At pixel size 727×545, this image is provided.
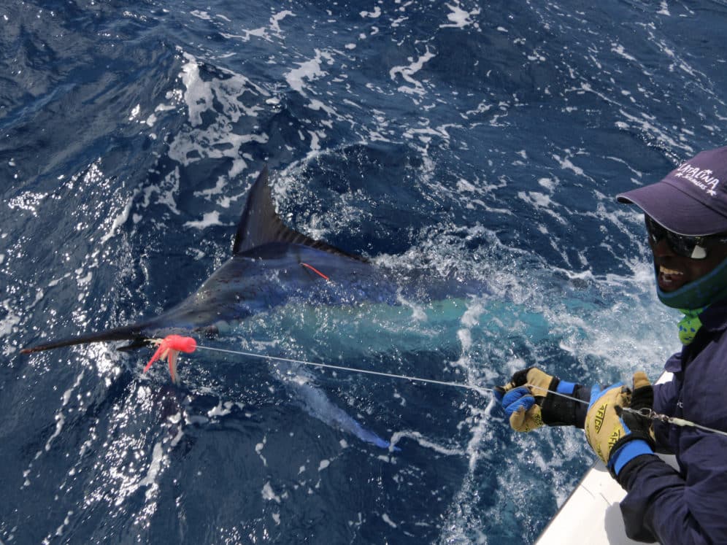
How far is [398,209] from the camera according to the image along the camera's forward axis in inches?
240

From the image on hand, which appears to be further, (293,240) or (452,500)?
(293,240)

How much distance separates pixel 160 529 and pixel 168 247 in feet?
8.91

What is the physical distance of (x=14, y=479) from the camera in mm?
3693

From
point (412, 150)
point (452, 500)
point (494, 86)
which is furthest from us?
point (494, 86)

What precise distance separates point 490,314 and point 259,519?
8.45 ft

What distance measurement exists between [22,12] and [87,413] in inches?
296

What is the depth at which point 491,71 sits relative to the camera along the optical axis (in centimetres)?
882

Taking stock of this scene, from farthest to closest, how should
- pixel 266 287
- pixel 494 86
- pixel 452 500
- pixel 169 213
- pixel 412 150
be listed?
pixel 494 86, pixel 412 150, pixel 169 213, pixel 266 287, pixel 452 500

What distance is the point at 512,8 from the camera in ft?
33.9

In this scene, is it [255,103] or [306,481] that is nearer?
[306,481]

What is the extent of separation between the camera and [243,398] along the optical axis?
425 centimetres

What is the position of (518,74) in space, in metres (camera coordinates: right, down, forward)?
(2.43, -3.11, 8.79)

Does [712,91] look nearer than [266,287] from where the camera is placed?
No

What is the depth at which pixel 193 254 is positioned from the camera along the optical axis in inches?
211

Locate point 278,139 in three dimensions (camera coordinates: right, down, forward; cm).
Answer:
(-103, -160, 676)

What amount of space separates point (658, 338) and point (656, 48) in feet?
24.0

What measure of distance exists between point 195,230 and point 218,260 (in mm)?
537

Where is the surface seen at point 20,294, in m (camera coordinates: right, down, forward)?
(-2.97, 0.19, 4.85)

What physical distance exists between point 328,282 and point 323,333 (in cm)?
45

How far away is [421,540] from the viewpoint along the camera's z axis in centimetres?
345

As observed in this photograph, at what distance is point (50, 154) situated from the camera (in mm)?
6377

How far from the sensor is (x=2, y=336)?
4508mm
